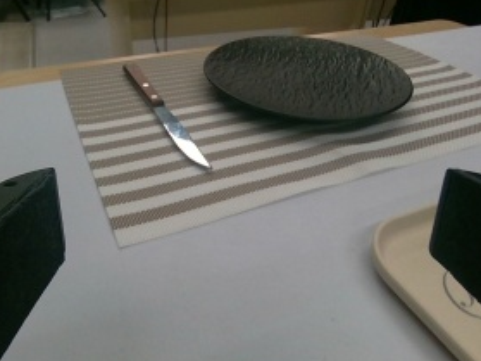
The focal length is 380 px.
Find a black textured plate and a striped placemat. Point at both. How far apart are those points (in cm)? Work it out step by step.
Black textured plate: pixel (309, 78), depth: about 40.4 cm
Striped placemat: pixel (276, 159), depth: about 29.6 cm
Gap across the image: about 10.7 cm
Depth gap = 40.4 - 29.6 = 10.8 cm
Distance = sqrt(gap across the image^2 + depth gap^2) = sqrt(10.7^2 + 10.8^2) = 15.2 cm
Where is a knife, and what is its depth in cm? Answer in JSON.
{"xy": [174, 128], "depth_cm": 32.1}
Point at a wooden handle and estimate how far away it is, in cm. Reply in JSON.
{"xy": [137, 76], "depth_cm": 39.1}
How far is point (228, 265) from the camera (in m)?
0.214
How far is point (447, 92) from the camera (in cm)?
40.6
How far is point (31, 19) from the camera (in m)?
2.834
